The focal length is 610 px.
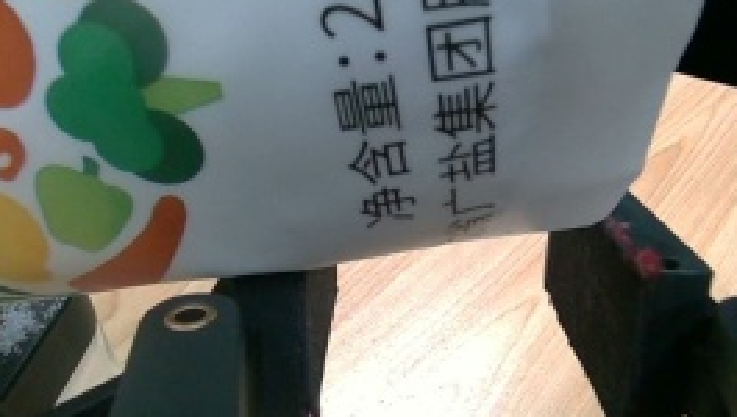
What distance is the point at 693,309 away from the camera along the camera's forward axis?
0.237 feet

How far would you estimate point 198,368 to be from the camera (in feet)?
0.20

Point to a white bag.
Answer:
[285,31]

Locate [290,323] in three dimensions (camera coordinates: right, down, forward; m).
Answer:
(-0.009, 0.014, 0.074)

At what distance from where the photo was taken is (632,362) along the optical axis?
7.5cm

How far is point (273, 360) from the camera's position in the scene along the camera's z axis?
0.08 m

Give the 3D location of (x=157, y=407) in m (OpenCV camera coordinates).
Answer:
(-0.020, 0.018, 0.057)

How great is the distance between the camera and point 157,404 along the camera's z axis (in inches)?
2.28

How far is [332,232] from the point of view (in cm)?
6.8

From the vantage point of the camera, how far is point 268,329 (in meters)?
0.07

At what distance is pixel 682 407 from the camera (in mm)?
77
